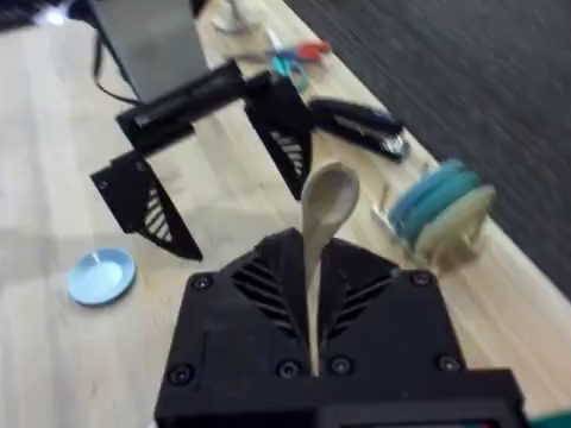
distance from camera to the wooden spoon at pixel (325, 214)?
That's 201 millimeters.
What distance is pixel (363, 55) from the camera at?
Its depth is about 2116 millimeters.
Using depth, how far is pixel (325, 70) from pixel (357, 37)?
Estimated: 1581 millimeters.
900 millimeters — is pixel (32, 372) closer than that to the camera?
yep
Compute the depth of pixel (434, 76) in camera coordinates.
Depth: 2003 millimeters.
